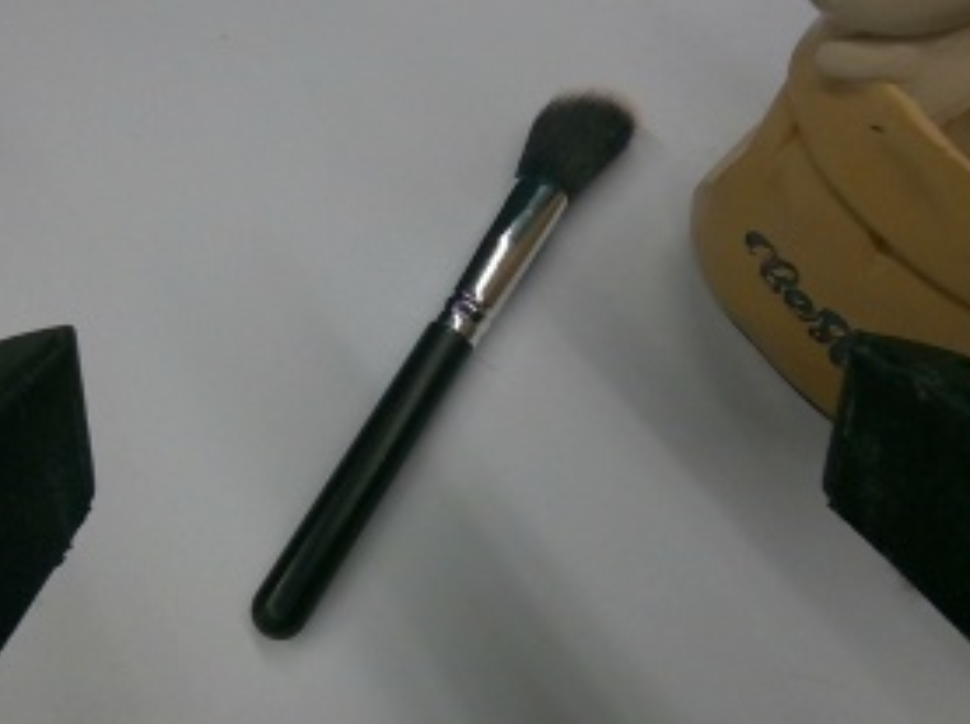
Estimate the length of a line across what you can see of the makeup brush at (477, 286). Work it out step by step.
True span ≈ 14.7 cm
Opposite edges: (252, 622), (603, 99)
Apparent span = √((603 - 252)² + (622 - 99)²) = 630 px
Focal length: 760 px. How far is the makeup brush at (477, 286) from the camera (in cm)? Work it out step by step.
Distance = focal length · true span / apparent span = 760 · 14.7 / 630 = 17.7 cm
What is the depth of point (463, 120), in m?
0.213
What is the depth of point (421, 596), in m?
0.157
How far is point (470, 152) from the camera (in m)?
0.208
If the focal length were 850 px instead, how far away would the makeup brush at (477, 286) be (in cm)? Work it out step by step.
Distance = focal length · true span / apparent span = 850 · 14.7 / 630 = 19.8 cm
